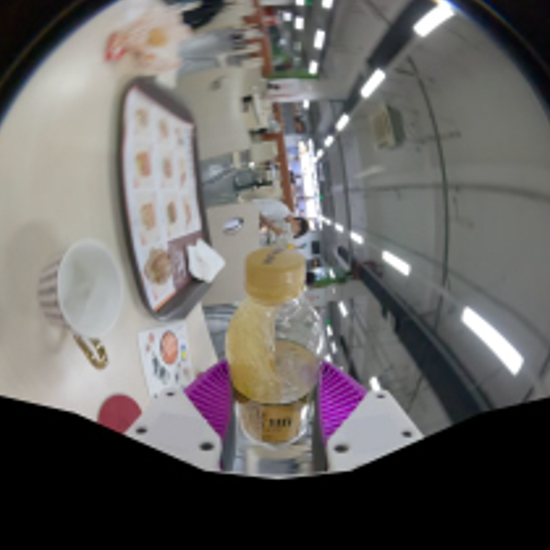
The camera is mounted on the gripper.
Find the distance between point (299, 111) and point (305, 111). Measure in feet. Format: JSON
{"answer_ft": 0.6}
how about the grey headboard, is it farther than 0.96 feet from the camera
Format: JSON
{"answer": null}
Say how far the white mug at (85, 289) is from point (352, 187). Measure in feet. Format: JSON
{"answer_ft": 23.3}
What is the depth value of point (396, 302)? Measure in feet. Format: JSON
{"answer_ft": 14.0}
